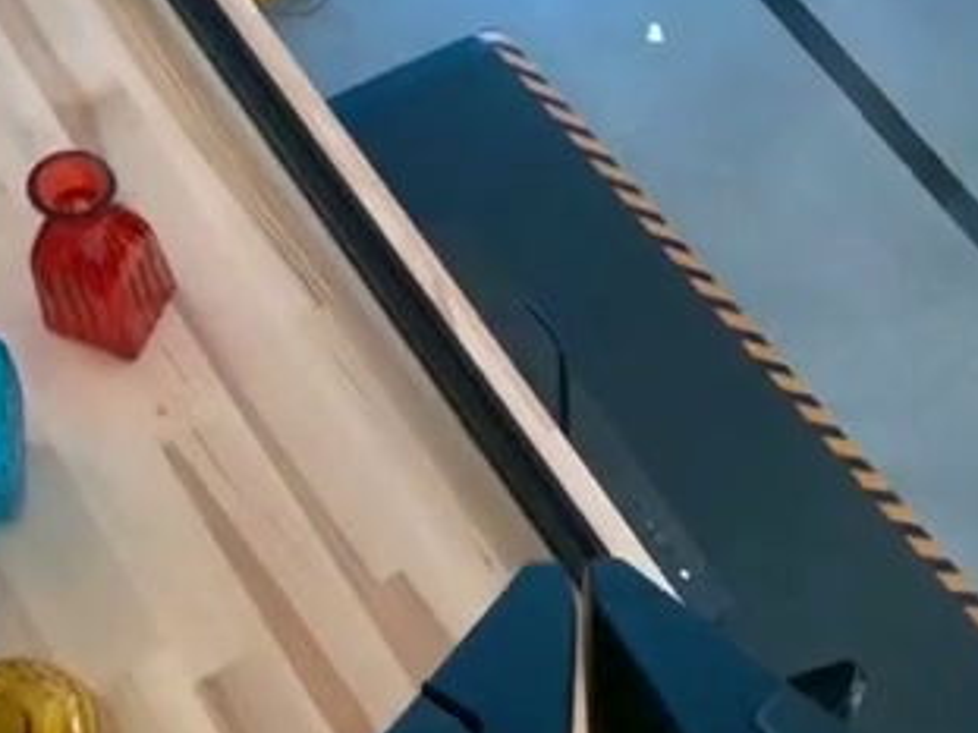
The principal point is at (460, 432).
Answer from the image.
**Determine the vector, in m, from the camera's origin to the red vase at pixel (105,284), with components along x right, y up, z forward.**
(-0.175, 0.068, 0.476)

